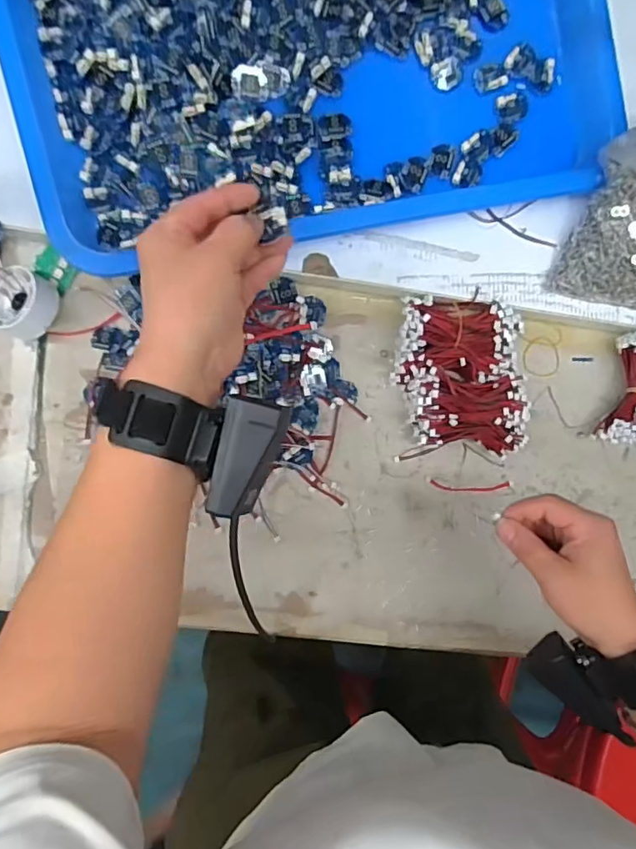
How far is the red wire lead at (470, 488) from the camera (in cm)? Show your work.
Endpoints: (430, 485), (510, 486)
Real size: about 7.8 cm
Apparent size = sqrt((510 - 430)^2 + (486 - 485)^2) = 80 px
Focal length: about 540 px
Depth = focal length * real size / apparent size = 540 * 7.8 / 80 = 52.6 cm
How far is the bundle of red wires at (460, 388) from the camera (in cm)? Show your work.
Endpoints: (437, 298), (437, 448)
Real size: about 13.5 cm
Apparent size = 448 - 298 = 150 px
Depth = focal length * real size / apparent size = 540 * 13.5 / 150 = 48.6 cm
